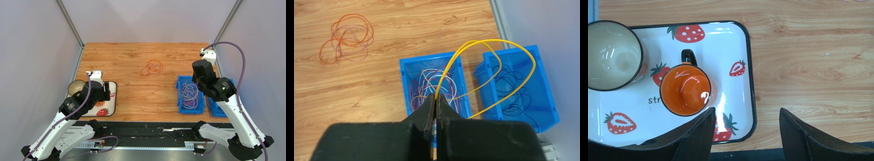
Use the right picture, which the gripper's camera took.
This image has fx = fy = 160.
how far forward must the claw go to be level with the strawberry-print tray at [744, 45]

235 mm

how far forward must the claw go to be level with the pale bowl at [612, 54]

191 mm

how far forward must the claw go to be level with the orange mug at [684, 89]

148 mm

